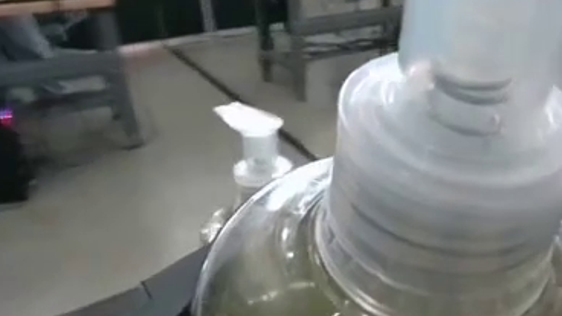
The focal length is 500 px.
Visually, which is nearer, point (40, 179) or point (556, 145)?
point (556, 145)

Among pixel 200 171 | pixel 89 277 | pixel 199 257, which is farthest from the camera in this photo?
pixel 200 171

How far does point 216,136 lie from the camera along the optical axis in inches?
122.11

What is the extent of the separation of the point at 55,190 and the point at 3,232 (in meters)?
0.37

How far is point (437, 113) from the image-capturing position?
62 mm

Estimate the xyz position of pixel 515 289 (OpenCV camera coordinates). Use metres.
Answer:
(0.033, 0.019, 0.065)

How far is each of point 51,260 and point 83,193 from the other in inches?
21.15

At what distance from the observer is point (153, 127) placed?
10.838ft

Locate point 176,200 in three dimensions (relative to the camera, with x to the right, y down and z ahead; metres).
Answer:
(-0.483, 0.204, 2.457)

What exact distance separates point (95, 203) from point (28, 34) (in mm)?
949

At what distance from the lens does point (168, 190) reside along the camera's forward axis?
8.393ft

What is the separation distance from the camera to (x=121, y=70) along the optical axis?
2975 mm

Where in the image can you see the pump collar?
[457, 216]

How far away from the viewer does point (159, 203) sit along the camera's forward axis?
244.4 cm

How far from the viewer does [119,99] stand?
9.912 ft

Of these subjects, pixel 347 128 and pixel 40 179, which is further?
pixel 40 179

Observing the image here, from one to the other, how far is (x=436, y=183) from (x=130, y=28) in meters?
4.82

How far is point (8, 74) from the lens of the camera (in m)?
2.62
